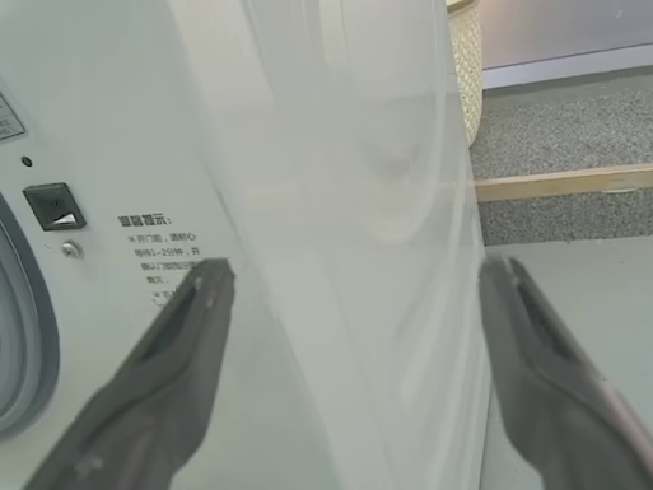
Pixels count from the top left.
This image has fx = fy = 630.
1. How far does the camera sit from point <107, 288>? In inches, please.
Approx. 12.1 in
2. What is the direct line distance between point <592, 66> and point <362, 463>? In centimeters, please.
Approx. 96.3 cm
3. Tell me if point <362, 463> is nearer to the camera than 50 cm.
Yes
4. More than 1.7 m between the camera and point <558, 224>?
No
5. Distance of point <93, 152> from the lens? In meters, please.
Approx. 0.236 m
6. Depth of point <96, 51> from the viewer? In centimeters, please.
Approx. 21.0 cm
